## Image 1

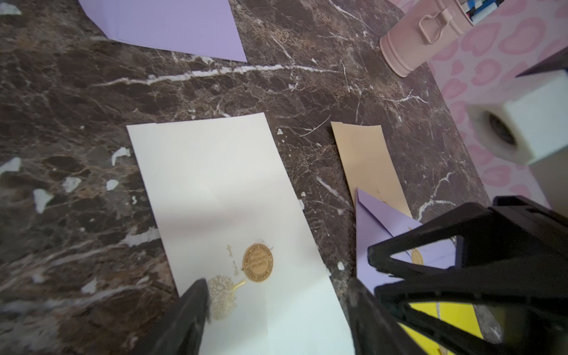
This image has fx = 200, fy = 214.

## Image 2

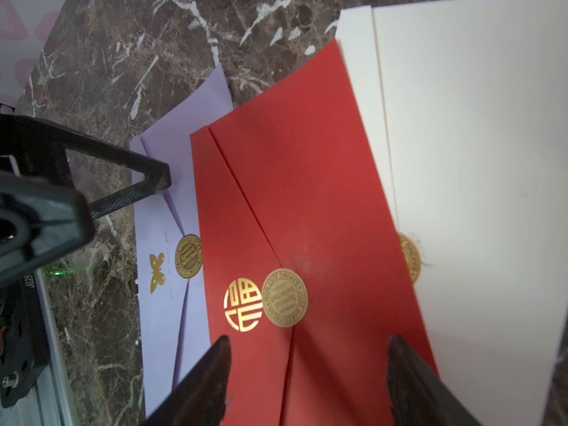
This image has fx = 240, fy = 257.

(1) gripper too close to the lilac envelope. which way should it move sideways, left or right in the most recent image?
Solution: right
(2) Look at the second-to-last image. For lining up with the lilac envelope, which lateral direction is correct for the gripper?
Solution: right
